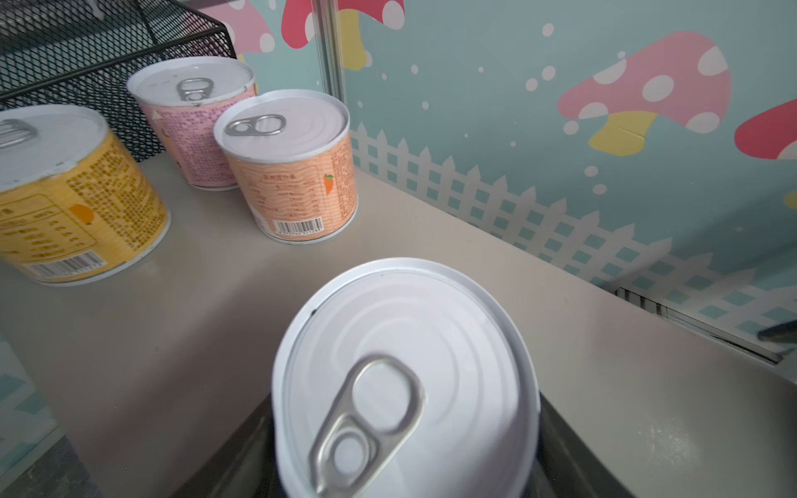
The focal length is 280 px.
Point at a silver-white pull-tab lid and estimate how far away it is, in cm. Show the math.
Pixel: (336, 483)
Edges: (329, 412), (399, 448)
Size in pixels = sqrt((399 - 329)^2 + (448 - 412)^2) = 79 px
True size: about 1.9 cm
Depth = focal length * true size / size in pixels = 280 * 1.9 / 79 = 6.7 cm
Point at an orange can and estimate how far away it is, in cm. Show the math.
Pixel: (283, 140)
Edges: (241, 190), (349, 137)
Size in pixels = sqrt((349 - 241)^2 + (190 - 137)^2) = 120 px
True size: about 6.8 cm
Depth = focal length * true size / size in pixels = 280 * 6.8 / 120 = 15.9 cm
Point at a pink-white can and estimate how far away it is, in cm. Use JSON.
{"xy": [184, 90], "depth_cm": 17.9}
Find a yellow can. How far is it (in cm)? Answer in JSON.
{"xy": [84, 213], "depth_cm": 14.0}
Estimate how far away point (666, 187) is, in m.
0.447
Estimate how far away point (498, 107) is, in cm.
50.1
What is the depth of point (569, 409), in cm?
13.2
